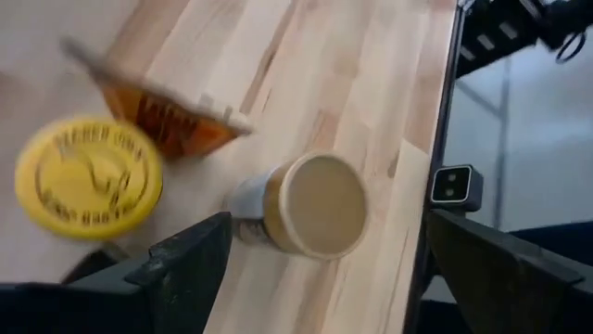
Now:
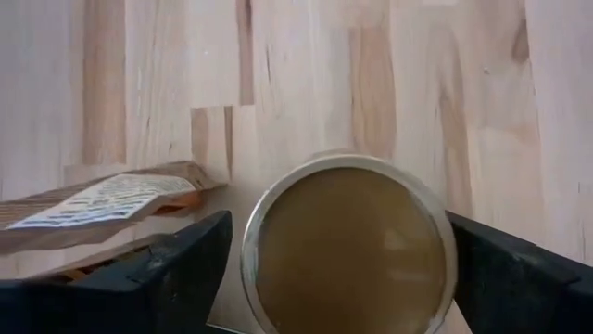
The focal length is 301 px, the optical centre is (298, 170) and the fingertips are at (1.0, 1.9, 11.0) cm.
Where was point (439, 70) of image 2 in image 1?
[354, 163]
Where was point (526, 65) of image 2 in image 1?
[392, 180]
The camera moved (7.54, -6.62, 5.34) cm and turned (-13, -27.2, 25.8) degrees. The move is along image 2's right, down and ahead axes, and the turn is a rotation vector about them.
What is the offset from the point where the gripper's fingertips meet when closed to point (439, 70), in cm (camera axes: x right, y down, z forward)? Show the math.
In image 1: (354, 163)
Lens distortion: small
Corrected for the turn = (354, 163) rotated by (13, 27.2, -25.8) degrees = (502, 14)
Disparity in x = 502 - 439 = 63 px
Pixels from centre = 502 - 298 = 204 px
Depth = (focal length · move right - pixels from centre · move ahead) / disparity = (301 · 7.54 - 204 · 5.34) / 63 = (2269.54 - 1089.36) / 63 = 1180.18 / 63 = 18.7 cm
Right of the camera ≈ 8.9 cm
Down from the camera ≈ -6.3 cm
Offset = (right, down, depth) - fingertips = (8.9, -6.3, 18.7) - (1.0, 1.9, 11.0) = (7.9, -8.2, 7.7) cm
If I closed now, would that point be between the fingertips? no
